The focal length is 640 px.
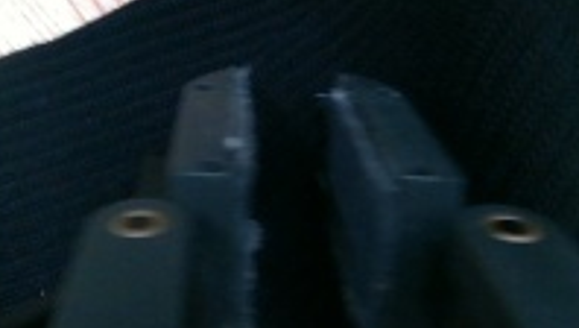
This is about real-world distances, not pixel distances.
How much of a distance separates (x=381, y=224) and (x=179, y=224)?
0.080 feet

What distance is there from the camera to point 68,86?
0.351 feet

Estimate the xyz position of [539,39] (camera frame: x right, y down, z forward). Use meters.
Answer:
(0.038, -0.019, 0.099)

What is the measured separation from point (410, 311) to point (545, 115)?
0.118 feet

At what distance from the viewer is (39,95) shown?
0.347 ft

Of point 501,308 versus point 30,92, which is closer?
point 501,308

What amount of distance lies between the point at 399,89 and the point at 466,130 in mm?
14

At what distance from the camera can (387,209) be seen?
0.08 metres

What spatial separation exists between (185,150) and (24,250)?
37 mm

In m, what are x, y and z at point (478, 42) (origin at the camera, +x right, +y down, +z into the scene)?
(0.029, -0.019, 0.100)

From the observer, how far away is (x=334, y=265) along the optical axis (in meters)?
0.10

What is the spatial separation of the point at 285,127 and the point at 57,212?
0.132 ft

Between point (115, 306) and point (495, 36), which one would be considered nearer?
point (115, 306)

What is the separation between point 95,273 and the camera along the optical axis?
0.209 ft

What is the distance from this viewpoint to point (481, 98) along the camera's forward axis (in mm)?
98

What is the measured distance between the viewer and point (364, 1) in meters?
0.12

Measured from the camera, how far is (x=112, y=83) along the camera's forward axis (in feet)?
0.35

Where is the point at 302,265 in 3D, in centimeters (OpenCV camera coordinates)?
(0.2, 1.5, 10.1)

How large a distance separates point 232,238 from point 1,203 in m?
0.04

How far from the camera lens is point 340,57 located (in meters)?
0.12

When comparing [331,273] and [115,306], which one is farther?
[331,273]
